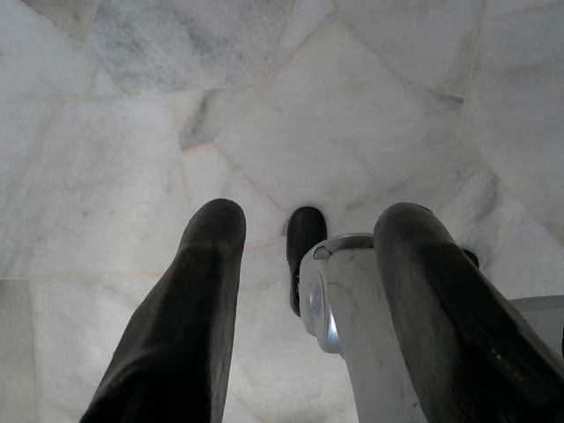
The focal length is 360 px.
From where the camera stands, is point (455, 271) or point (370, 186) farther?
point (370, 186)

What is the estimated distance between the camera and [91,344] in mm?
658

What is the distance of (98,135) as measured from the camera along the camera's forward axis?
63.3cm

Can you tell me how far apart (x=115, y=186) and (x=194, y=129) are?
176 mm

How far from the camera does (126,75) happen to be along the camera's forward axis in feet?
2.047

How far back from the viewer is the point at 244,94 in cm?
62.7

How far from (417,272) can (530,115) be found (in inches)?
28.57

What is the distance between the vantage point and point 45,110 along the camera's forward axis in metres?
0.631

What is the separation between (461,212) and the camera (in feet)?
2.123

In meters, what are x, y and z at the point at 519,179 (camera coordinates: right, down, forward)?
(0.427, -0.062, 0.645)

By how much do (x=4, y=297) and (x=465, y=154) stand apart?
87.6cm

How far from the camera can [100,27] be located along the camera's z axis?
0.616 m

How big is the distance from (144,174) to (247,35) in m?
0.304

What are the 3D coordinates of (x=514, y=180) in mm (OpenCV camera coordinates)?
(417, -61, 645)

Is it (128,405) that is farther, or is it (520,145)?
(520,145)

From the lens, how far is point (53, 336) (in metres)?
0.656

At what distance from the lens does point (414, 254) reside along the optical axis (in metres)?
0.079

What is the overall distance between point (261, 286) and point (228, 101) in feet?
1.097

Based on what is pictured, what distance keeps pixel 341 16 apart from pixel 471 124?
0.302m

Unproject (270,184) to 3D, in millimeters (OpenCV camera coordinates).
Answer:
(-24, -51, 639)

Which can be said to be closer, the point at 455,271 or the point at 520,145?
the point at 455,271
